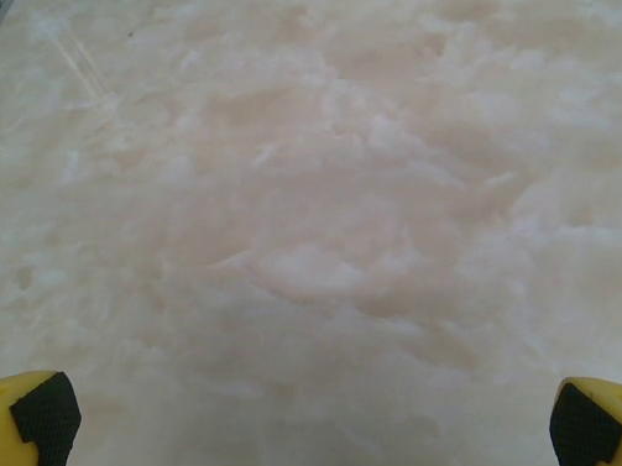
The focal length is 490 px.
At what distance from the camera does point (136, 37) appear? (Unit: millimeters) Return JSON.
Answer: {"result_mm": 338}
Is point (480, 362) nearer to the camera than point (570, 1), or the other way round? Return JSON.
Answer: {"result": "point (480, 362)"}
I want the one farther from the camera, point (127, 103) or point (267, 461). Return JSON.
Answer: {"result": "point (127, 103)"}
